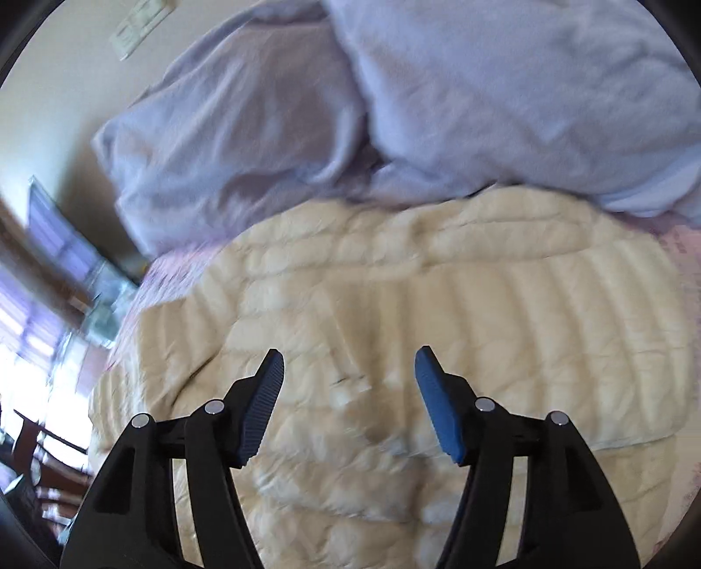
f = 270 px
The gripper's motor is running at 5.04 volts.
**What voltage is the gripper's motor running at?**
5.04 volts

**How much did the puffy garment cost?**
The photo doesn't show what it cost.

**Which is more close to camera, point column 555, row 201 or point column 354, row 154?**
point column 555, row 201

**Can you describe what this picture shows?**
A black two-fingered gripper with blue pads is held over a cream puffer jacket laid out on a bed, with bluish-purple fabric behind it and a bright window to the left.

